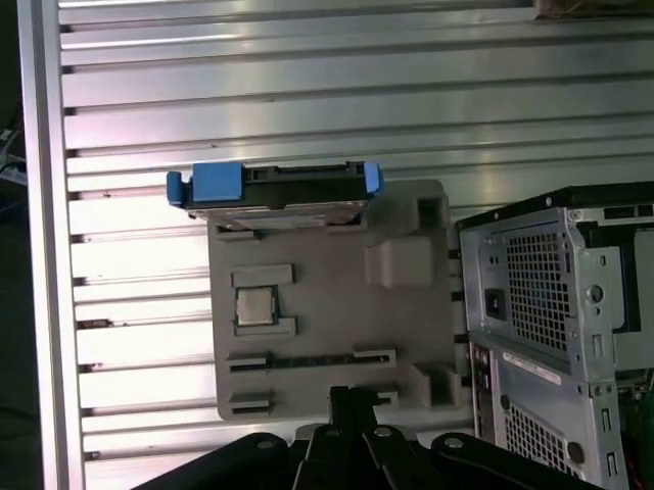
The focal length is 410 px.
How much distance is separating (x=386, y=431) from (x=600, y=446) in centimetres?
15.3

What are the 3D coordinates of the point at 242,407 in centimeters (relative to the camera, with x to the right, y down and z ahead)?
(-7.0, 13.3, 34.2)

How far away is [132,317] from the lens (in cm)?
37.2

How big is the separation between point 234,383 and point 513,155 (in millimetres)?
336

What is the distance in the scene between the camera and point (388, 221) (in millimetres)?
371

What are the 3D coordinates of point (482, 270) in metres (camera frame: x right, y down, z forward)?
(0.140, 0.017, 0.358)

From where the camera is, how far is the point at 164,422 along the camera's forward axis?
1.213ft

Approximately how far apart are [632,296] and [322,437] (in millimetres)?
190

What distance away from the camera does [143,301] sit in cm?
37.3

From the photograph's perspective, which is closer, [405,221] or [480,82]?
[405,221]

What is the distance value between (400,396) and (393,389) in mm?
19

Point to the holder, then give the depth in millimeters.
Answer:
[327,338], 365 millimeters

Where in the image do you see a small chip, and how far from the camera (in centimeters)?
[253, 304], 35.7 centimeters

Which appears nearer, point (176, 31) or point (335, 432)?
point (335, 432)

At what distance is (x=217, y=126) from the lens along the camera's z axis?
0.380m

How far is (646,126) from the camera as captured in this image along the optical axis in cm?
38.8

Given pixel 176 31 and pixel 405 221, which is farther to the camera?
pixel 176 31

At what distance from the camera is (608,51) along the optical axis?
0.390 meters

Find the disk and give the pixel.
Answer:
[274, 195]

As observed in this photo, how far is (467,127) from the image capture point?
38.4cm
